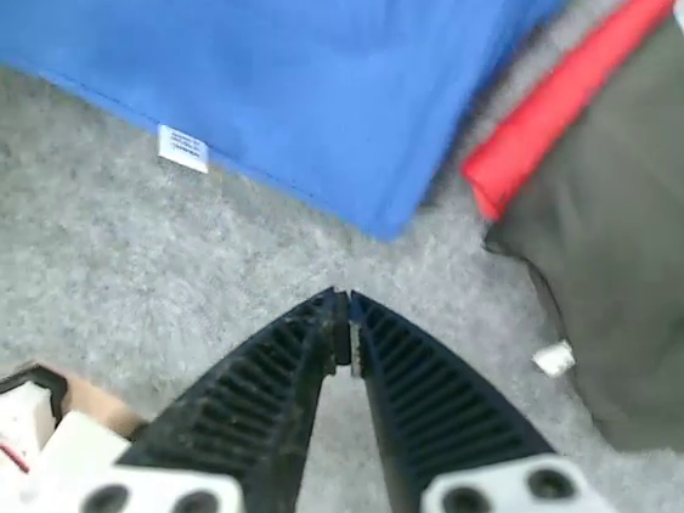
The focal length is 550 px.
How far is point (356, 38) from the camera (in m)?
0.19
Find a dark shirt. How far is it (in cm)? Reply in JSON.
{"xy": [656, 254], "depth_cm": 17.8}
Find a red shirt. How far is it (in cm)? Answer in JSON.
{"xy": [571, 96], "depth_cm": 19.1}
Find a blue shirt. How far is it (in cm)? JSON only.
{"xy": [304, 58], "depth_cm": 19.4}
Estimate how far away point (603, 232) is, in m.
0.17
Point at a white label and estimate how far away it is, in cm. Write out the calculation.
Position in the image: (184, 146)
Edges: (157, 138), (208, 160)
Apparent size = sqrt((208 - 157)^2 + (160 - 138)^2) = 56 px
Actual size ≈ 1.9 cm
Depth = focal length * actual size / apparent size = 550 * 1.9 / 56 = 18.7 cm
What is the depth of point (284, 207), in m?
0.22
